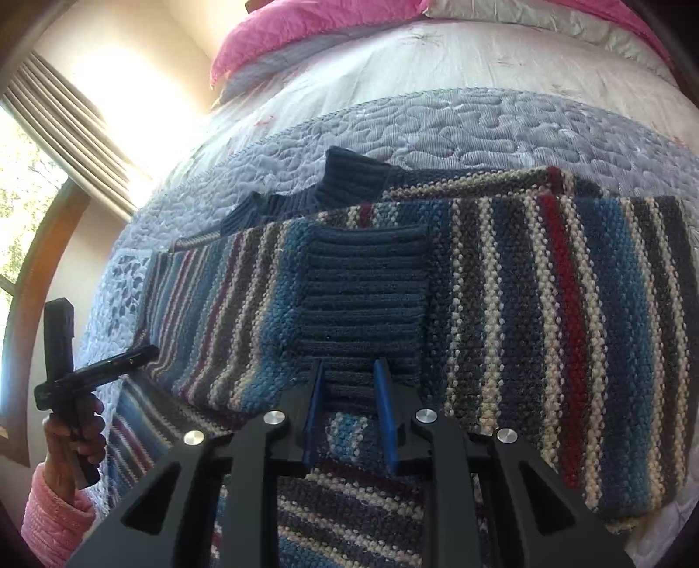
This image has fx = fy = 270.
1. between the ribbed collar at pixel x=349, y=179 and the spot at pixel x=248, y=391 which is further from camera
ribbed collar at pixel x=349, y=179
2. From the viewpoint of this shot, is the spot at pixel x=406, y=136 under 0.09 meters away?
no
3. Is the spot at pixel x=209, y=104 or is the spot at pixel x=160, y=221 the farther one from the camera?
spot at pixel x=209, y=104
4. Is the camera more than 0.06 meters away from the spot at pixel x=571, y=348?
yes
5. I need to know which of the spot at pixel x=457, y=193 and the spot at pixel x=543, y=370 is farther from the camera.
spot at pixel x=457, y=193
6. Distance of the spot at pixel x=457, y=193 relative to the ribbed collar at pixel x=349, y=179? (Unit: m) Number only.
0.076
